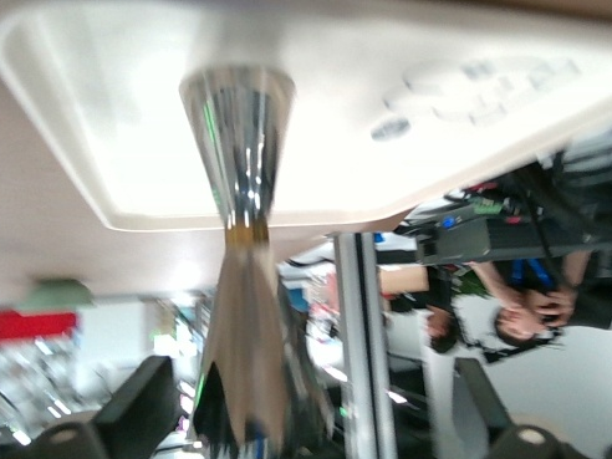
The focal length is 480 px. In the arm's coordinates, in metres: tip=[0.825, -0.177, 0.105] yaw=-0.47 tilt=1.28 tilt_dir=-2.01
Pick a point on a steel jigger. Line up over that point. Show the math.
Steel jigger: pixel (241, 187)
Going straight down, the gripper lands at: (288, 134)
Offset right in the picture ≈ -0.016 m
Offset up in the picture ≈ 0.016 m (as if seen from straight overhead; perspective puts the point's pixel below the landing spot)
Picture right, in the arm's axes = (cos(yaw), sin(yaw)) = (cos(-0.47), sin(-0.47)) = (0.892, -0.453)
Picture up, in the arm's axes = (-sin(yaw), cos(yaw)) = (0.453, 0.892)
Move = offset right · picture right + offset up · picture up = -0.016 · (0.892, -0.453) + 0.016 · (0.453, 0.892) = (-0.007, 0.022) m
Target = tip + move = (0.825, -0.177) + (-0.007, 0.022) = (0.818, -0.155) m
Length of the move = √((-0.007)² + 0.022²) = 0.023 m
Lined up before the move (within 0.02 m)? 0.023 ≥ 0.02, so no
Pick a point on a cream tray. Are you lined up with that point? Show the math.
Cream tray: pixel (464, 39)
Going straight down, the gripper lands at: (288, 134)
Offset right in the picture ≈ 0.060 m
Offset up in the picture ≈ 0.038 m
Picture right, in the arm's axes = (cos(yaw), sin(yaw)) = (cos(-0.47), sin(-0.47)) = (0.892, -0.453)
Picture up, in the arm's axes = (-sin(yaw), cos(yaw)) = (0.453, 0.892)
Move = offset right · picture right + offset up · picture up = 0.060 · (0.892, -0.453) + 0.038 · (0.453, 0.892) = (0.071, 0.007) m
Target = tip + move = (0.825, -0.177) + (0.071, 0.007) = (0.896, -0.170) m
Length of the move = √(0.071² + 0.007²) = 0.071 m
Lined up (within 0.02 m)? 0.071 ≥ 0.02, so no
